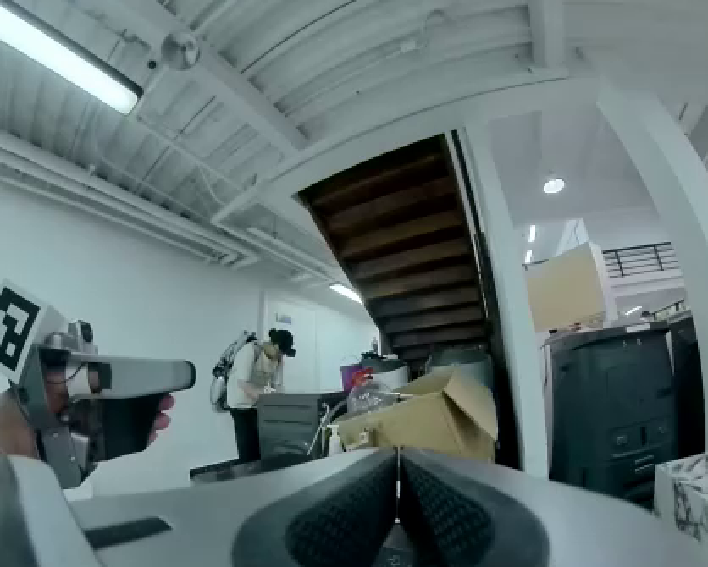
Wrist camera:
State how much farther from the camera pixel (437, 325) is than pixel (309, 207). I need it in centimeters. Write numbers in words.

forty-seven centimetres

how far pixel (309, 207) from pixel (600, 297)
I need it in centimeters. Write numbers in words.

two hundred sixty centimetres

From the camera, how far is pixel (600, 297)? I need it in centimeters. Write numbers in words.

one hundred fifty centimetres

